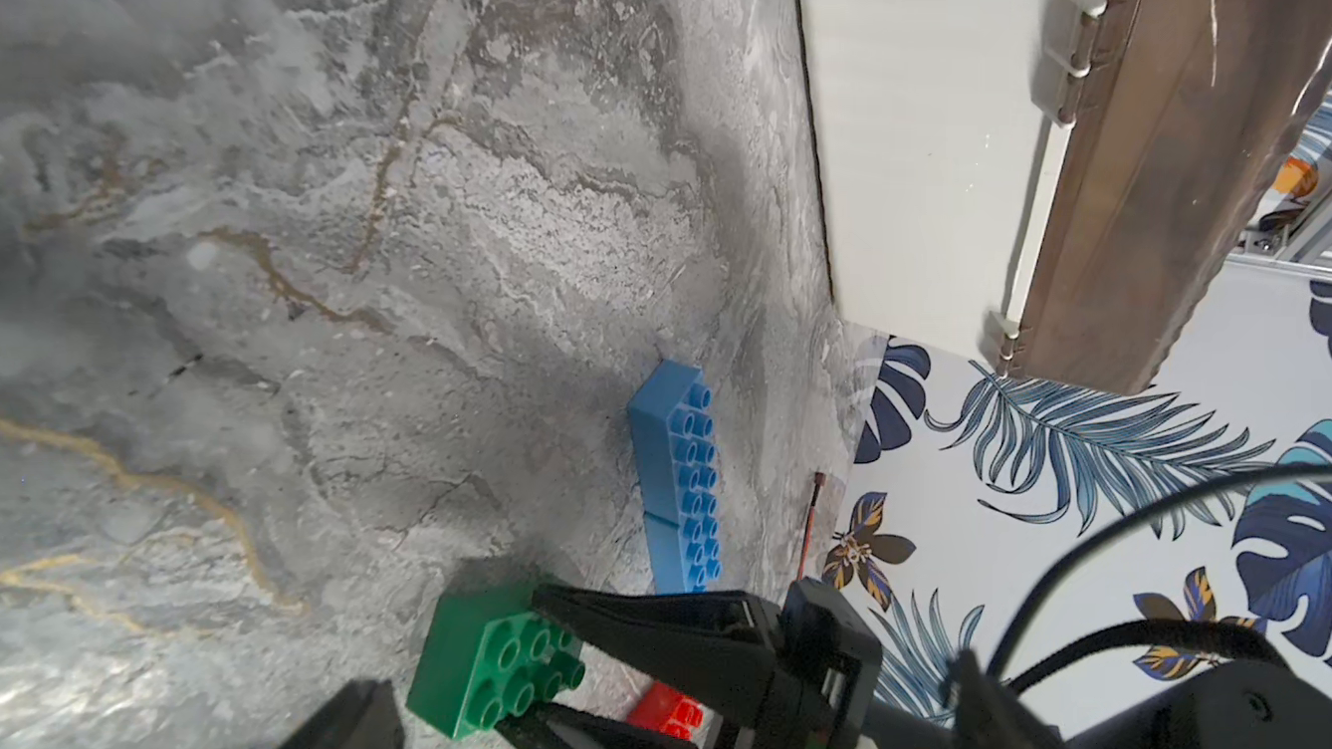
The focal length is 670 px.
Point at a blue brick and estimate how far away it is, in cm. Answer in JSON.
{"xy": [667, 411], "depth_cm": 27.4}
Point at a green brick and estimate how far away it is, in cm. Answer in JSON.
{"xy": [502, 660], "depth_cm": 20.3}
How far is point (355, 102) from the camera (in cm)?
14.1
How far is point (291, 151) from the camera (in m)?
0.13
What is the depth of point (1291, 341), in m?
0.75
